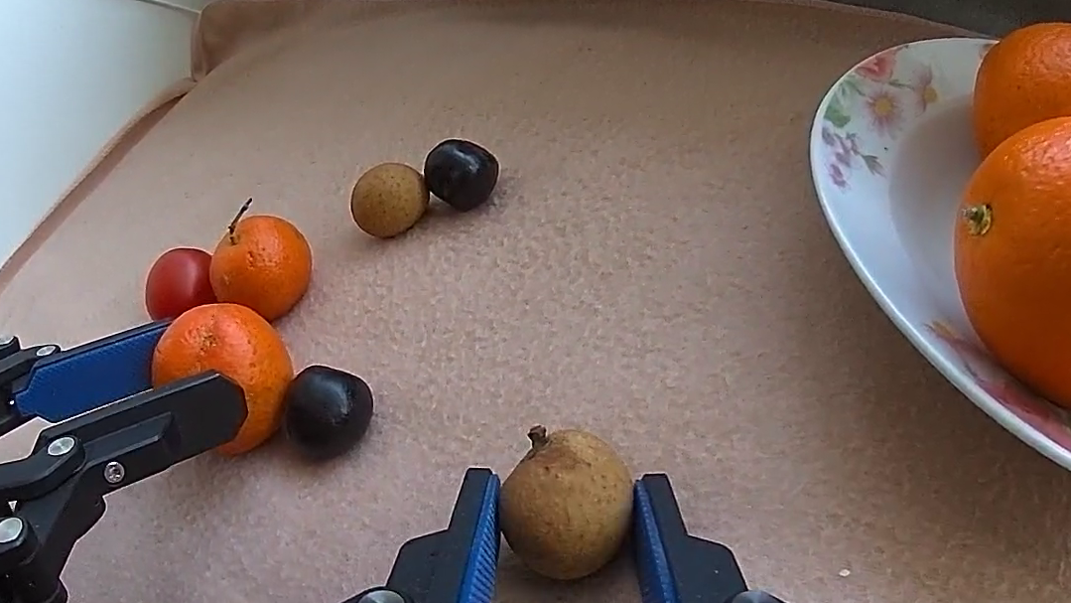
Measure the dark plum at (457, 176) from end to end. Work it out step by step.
Physical span ~ 2.2 cm
Edges: (443, 200), (477, 145)
Span in the image = sqrt((477 - 443)**2 + (200 - 145)**2) = 65 px
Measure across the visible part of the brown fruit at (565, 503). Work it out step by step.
Physical span ~ 3.0 cm
Edges: (558, 579), (573, 430)
Span in the image = sqrt((573 - 558)**2 + (579 - 430)**2) = 150 px
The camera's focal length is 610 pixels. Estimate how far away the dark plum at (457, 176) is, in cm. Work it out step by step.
Distance from the camera = focal length * physical span / span in the image = 610 * 2.2 / 65 = 20.6 cm
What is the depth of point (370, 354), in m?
0.175
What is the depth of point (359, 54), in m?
0.314
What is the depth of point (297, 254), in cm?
19.1
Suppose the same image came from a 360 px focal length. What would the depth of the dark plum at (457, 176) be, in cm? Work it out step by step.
Distance from the camera = focal length * physical span / span in the image = 360 * 2.2 / 65 = 12.2 cm
